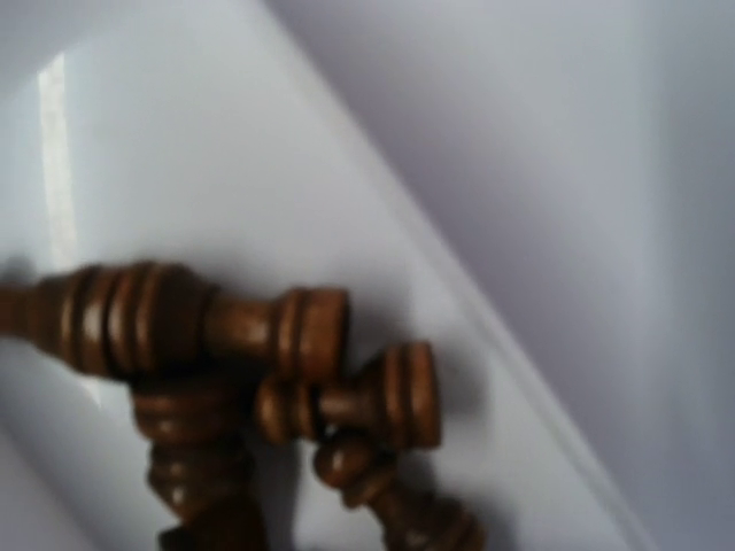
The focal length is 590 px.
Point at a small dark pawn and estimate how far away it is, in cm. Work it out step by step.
Position in the image: (392, 401)
Edges: (256, 407), (438, 394)
Size in pixels = sqrt((438 - 256)**2 + (407 - 394)**2) = 182 px
Actual size ~ 2.5 cm
Depth = focal length * actual size / size in pixels = 590 * 2.5 / 182 = 8.1 cm
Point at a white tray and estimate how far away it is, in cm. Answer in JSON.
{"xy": [190, 142], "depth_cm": 8.5}
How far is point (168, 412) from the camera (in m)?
0.076
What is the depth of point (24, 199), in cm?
8.6
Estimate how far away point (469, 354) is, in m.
0.087
